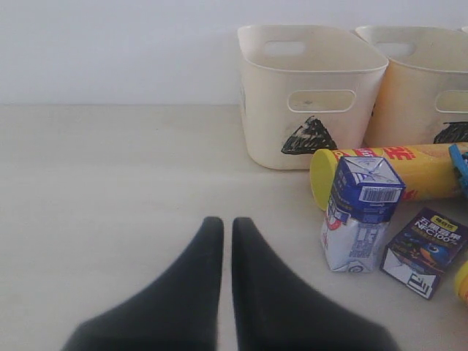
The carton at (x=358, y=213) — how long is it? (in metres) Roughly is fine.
0.11

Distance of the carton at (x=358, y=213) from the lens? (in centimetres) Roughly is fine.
31

